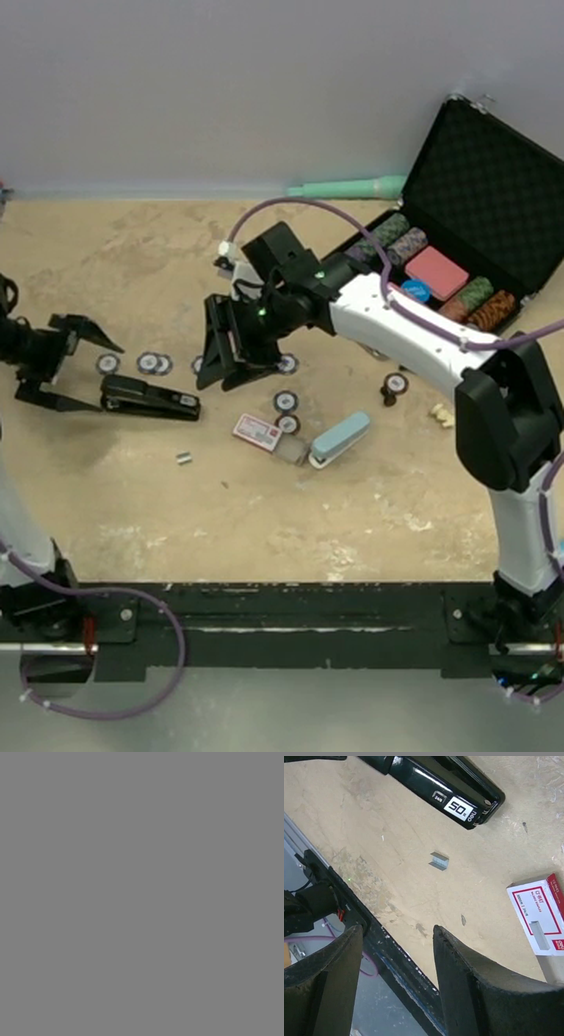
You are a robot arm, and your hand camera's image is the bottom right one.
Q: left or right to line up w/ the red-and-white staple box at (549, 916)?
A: Right
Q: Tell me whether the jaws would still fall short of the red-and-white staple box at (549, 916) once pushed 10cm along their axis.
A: No
